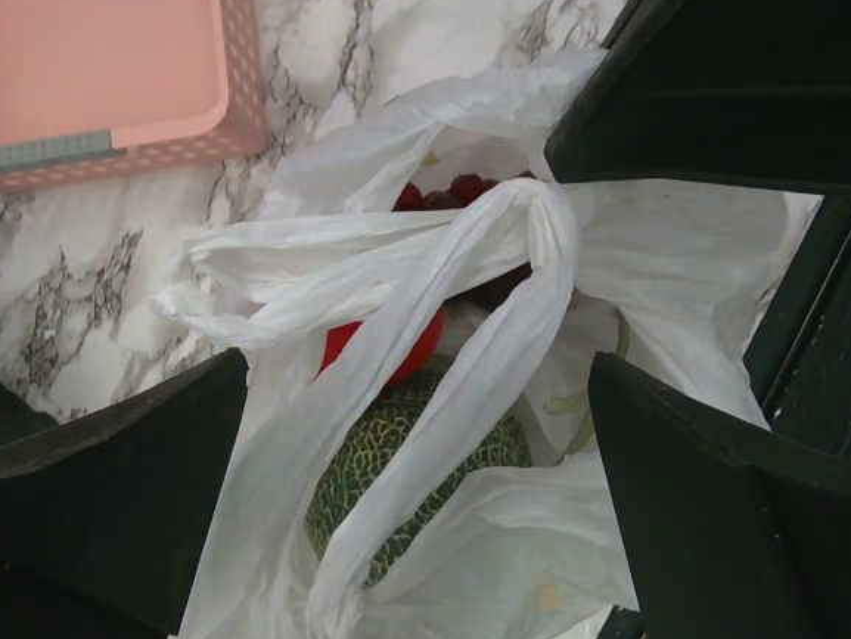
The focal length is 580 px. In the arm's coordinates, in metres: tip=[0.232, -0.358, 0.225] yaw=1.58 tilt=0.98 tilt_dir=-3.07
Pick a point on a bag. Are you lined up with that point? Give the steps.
Bag: pixel (519, 558)
Where the gripper would land, going straight down: (460, 361)
Error right in the image ≈ 0.028 m
Error up in the image ≈ -0.065 m
Image right, in the arm's axes = (cos(yaw), sin(yaw)) = (cos(1.58), sin(1.58)) = (-0.009, 1.000)
Image up, in the arm's axes = (-sin(yaw), cos(yaw)) = (-1.000, -0.009)
Move = error right × image right + error up × image up = 0.028 × (-0.009, 1.000) + (-0.065) × (-1.000, -0.009) = (0.065, 0.029) m
Target = tip + move = (0.232, -0.358) + (0.065, 0.029) = (0.297, -0.329) m
Distance to move = √(0.065² + 0.029²) = 0.071 m
Lined up (within 0.02 m)? 0.071 ≥ 0.02, so no
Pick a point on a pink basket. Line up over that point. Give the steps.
Pink basket: pixel (114, 56)
Where the gripper would land, going straight down: (460, 361)
Error right in the image ≈ -0.234 m
Error up in the image ≈ 0.207 m
Image right, in the arm's axes = (cos(yaw), sin(yaw)) = (cos(1.58), sin(1.58)) = (-0.009, 1.000)
Image up, in the arm's axes = (-sin(yaw), cos(yaw)) = (-1.000, -0.009)
Move = error right × image right + error up × image up = -0.234 × (-0.009, 1.000) + 0.207 × (-1.000, -0.009) = (-0.205, -0.236) m
Target = tip + move = (0.232, -0.358) + (-0.205, -0.236) = (0.027, -0.594) m
Distance to move = √((-0.205)² + (-0.236)²) = 0.313 m
Lined up to begin with (within 0.02 m)? 0.313 ≥ 0.02, so no
